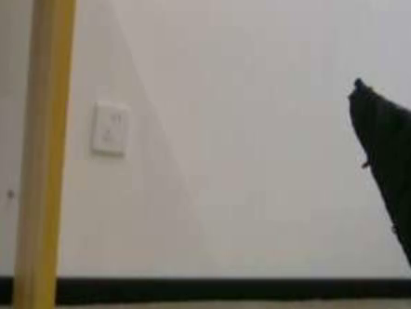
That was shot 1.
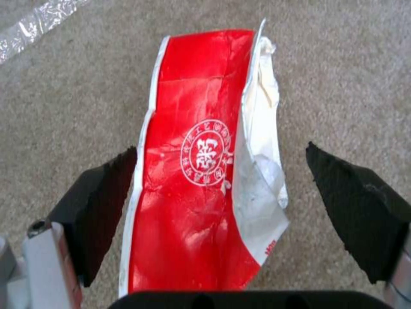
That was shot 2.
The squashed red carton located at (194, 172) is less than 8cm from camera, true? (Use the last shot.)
No
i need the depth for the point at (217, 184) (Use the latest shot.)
Approx. 15cm
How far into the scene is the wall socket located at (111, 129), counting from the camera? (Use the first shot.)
Approx. 109cm
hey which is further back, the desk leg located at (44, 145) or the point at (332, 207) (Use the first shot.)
The point at (332, 207)
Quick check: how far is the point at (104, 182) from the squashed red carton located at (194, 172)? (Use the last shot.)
Approx. 7cm
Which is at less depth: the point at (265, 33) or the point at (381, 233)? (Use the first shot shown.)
The point at (265, 33)
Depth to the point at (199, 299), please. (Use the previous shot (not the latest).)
Approx. 124cm
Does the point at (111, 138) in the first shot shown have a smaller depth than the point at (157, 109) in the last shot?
No
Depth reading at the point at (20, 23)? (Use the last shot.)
Approx. 25cm
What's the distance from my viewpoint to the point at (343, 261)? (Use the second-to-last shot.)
Approx. 143cm
